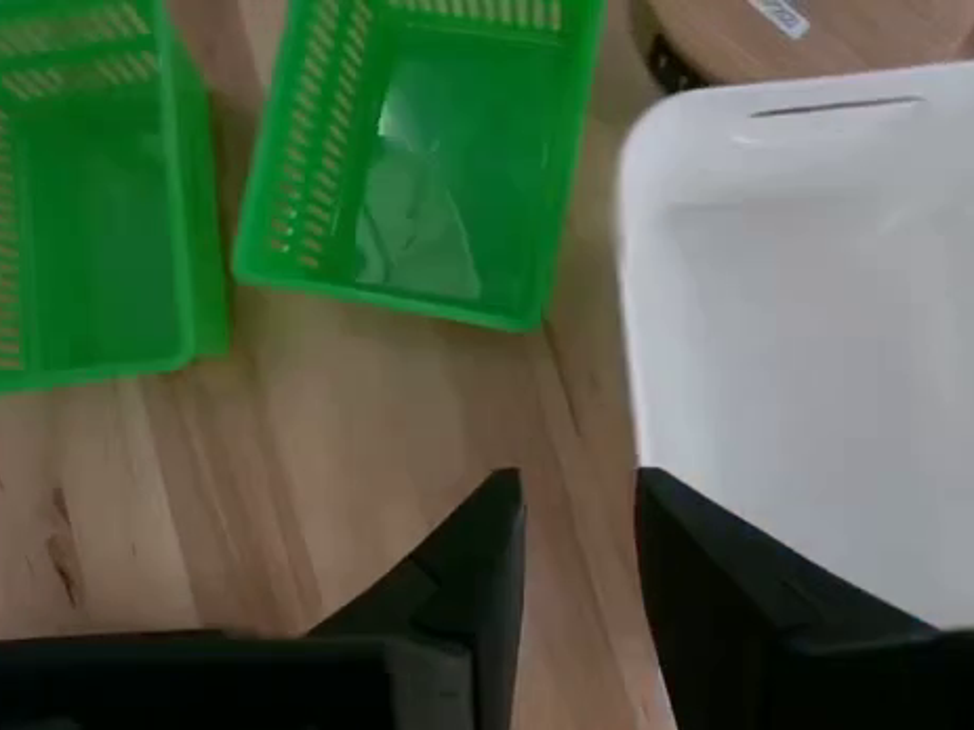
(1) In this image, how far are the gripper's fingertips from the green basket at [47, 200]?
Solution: 31.3 cm, roughly.
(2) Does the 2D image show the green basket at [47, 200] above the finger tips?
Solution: Yes.
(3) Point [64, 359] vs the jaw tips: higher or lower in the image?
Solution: Point [64, 359] is higher in the image.
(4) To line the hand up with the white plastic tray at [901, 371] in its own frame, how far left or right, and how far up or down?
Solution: Shift 14.5 cm to the right and 3.7 cm down.
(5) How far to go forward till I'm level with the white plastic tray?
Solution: Still 16.4 cm.
